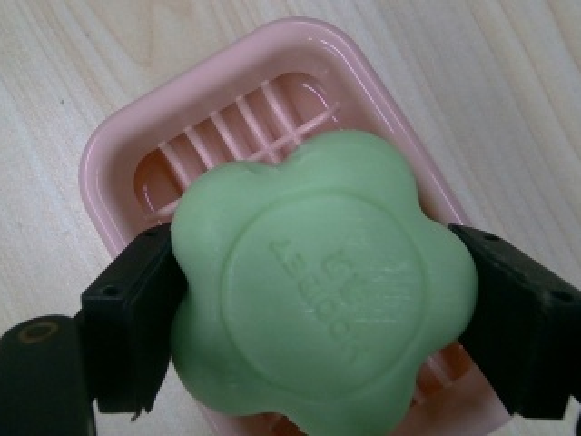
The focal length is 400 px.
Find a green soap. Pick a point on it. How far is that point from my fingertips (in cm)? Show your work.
Where the fingertips would meet: at (306, 240), depth ≈ 11.2 cm
Green soap: at (331, 297), depth ≈ 6.9 cm
Forward = object depth - fingertip depth = 6.9 - 11.2 = -4.3 cm
Right of the fingertips ≈ 0.1 cm
Down from the fingertips ≈ 0.7 cm
Straight-line distance = sqrt(forward^2 + right^2 + down^2) = sqrt((-4.3)^2 + 0.1^2 + 0.7^2) = 4.4 cm
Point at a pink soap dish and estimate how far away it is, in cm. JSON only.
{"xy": [287, 86], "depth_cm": 11.2}
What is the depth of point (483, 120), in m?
0.135
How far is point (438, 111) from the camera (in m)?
0.136
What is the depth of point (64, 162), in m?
0.138
